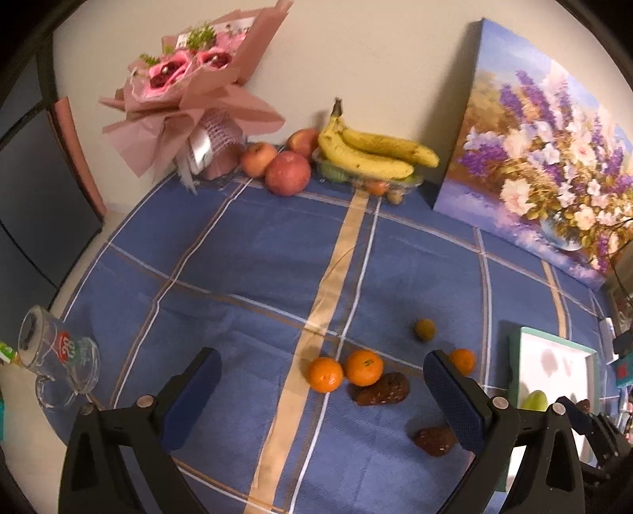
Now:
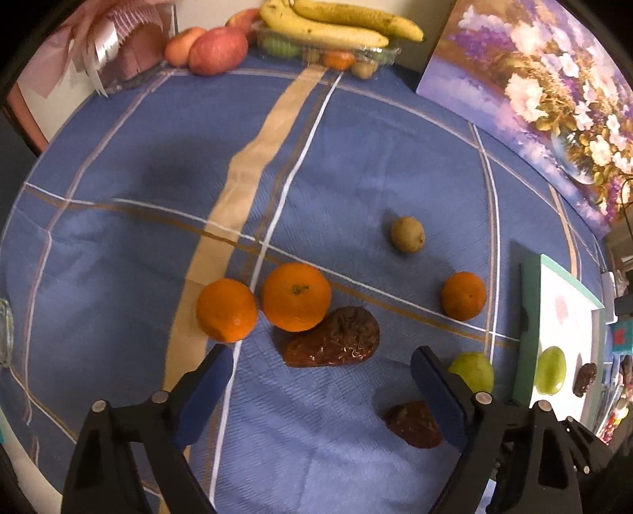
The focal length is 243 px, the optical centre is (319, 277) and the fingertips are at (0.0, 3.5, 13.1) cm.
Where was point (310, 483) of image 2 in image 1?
[365, 483]
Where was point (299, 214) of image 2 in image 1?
[361, 319]
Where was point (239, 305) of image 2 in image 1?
[335, 372]
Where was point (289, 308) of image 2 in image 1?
[362, 373]
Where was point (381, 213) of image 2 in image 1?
[409, 316]
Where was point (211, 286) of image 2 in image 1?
[317, 361]
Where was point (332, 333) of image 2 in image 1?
[384, 386]
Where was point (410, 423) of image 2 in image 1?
[428, 437]
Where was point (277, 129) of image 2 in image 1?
[343, 257]
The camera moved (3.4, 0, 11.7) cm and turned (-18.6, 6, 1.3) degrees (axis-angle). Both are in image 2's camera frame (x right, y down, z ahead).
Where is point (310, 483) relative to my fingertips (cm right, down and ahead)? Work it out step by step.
Match in image 1: (365, 483)
Lens distortion: too large to triangulate
Depth ≈ 12.1 cm
Right of the camera ≈ -0.6 cm
Down from the camera ≈ 14.0 cm
From the fingertips = (right, down, depth) − fingertips = (-0.6, 14.0, 12.1) − (0.0, 3.5, 13.1) = (-0.6, 10.5, -1.0) cm
Would the fingertips close on that exact spot? no
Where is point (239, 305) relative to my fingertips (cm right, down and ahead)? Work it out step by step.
Match in image 1: (335, 372)
Lens distortion: small
Without the rotation = (335, 372) rotated by (18.6, -6, -1.3) degrees = (310, 288)
Disparity in x = 310 − 239 = 71 px
Pixels from centre = 310 − 319 = -9 px
Depth = (focal length × move right − pixels from centre × move ahead) / disparity = (243 × 3.4 − (-9) × 11.7) / 71 = (826.2 − (-105.3)) / 71 = 931.5 / 71 = 13.1 cm
Right of the camera ≈ -4.5 cm
Down from the camera ≈ 1.6 cm
From the fingertips = (right, down, depth) − fingertips = (-4.5, 1.6, 13.1) − (0.0, 3.5, 13.1) = (-4.5, -1.9, 0.0) cm
Would the fingertips close on that exact spot? maybe
